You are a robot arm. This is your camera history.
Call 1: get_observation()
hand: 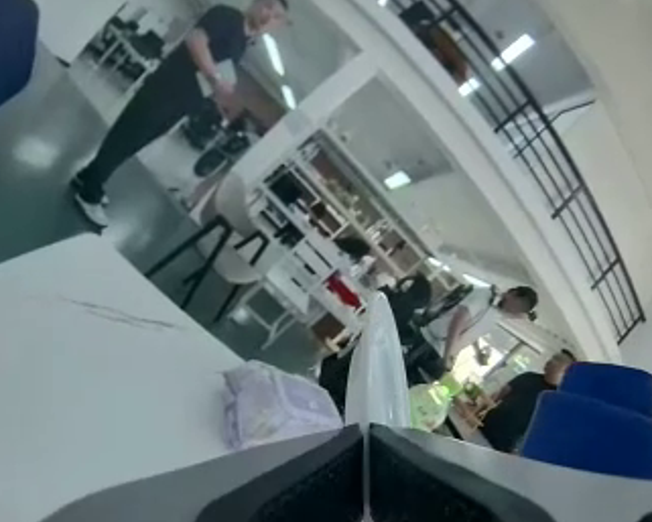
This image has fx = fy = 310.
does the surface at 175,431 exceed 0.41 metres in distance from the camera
no
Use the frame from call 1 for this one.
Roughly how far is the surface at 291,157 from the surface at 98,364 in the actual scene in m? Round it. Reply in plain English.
Somewhere around 2.9 metres.
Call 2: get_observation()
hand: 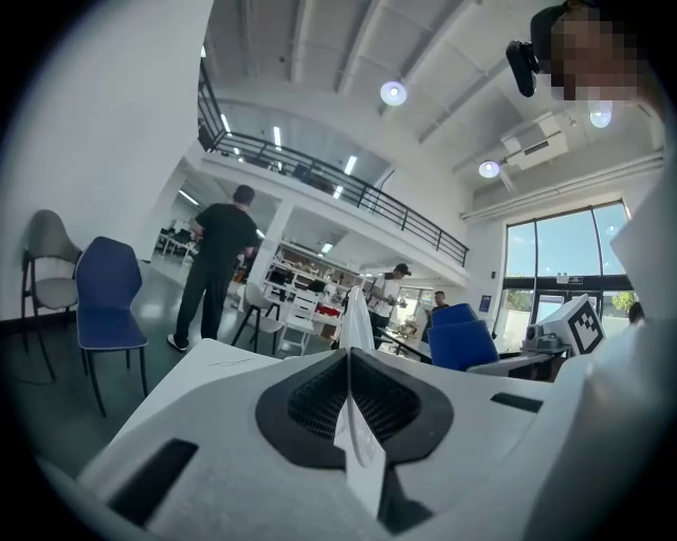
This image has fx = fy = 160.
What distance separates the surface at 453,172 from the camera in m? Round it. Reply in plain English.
I'd say 4.2 metres.
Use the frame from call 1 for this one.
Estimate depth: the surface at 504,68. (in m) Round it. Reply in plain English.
Roughly 2.8 metres from the viewpoint.
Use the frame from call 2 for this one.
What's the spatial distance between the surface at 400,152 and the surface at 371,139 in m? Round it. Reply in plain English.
Estimated: 0.9 metres.
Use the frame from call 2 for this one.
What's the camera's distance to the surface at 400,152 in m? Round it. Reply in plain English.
The depth is 3.8 metres.
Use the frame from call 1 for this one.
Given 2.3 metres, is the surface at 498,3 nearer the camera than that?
no
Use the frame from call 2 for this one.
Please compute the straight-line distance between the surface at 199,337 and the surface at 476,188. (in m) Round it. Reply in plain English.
Around 7.9 metres, point to point.
